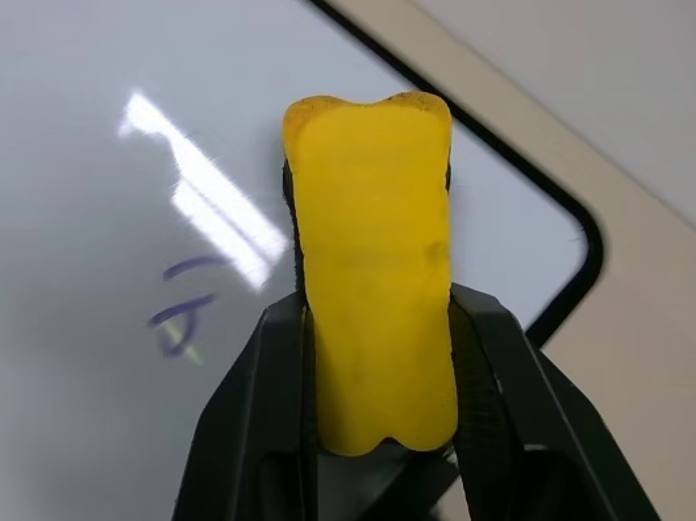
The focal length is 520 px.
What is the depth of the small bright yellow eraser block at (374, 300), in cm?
9.4
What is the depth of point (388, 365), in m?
0.087
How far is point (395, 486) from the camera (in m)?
0.103
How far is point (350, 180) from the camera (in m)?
0.093
